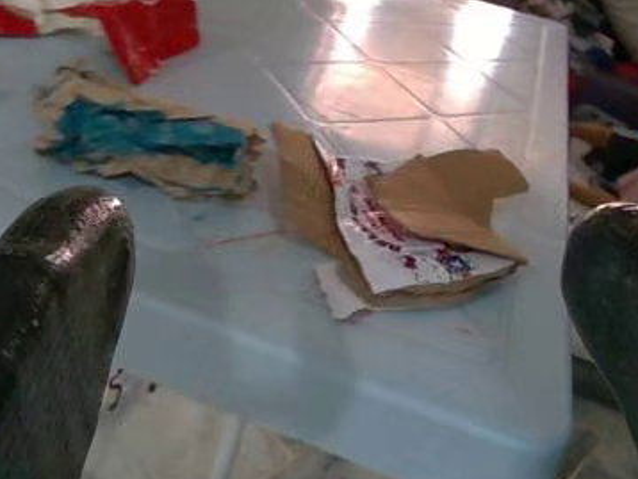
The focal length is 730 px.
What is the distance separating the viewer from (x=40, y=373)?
0.227 ft

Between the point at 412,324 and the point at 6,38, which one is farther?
the point at 6,38

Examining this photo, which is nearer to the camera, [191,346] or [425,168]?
[191,346]

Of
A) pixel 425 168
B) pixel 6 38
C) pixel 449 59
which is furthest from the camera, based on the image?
pixel 449 59

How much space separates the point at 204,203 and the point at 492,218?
159 millimetres

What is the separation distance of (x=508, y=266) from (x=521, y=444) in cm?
9.8

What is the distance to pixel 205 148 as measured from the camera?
1.080 feet

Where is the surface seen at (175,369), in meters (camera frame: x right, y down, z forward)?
(-0.055, 0.049, 0.283)

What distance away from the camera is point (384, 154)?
18.06 inches

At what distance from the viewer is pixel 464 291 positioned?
1.062 feet

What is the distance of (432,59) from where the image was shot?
0.664 metres

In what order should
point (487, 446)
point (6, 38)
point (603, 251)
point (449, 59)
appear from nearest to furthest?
point (603, 251) < point (487, 446) < point (6, 38) < point (449, 59)

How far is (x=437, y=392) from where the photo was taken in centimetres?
27.1

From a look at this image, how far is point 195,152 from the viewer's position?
1.085ft

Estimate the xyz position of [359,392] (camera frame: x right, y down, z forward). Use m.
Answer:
(0.014, 0.054, 0.268)

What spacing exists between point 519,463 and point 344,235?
12.2 centimetres

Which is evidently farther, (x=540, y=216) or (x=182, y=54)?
(x=182, y=54)

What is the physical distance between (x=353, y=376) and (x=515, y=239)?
0.497ft

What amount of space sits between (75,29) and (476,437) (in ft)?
1.360

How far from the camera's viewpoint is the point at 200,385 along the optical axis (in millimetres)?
282

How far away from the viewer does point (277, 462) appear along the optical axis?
3.786ft

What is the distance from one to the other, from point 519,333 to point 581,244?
21.4 cm

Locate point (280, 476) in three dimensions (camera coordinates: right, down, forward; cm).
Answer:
(-5.8, 35.4, 113.5)
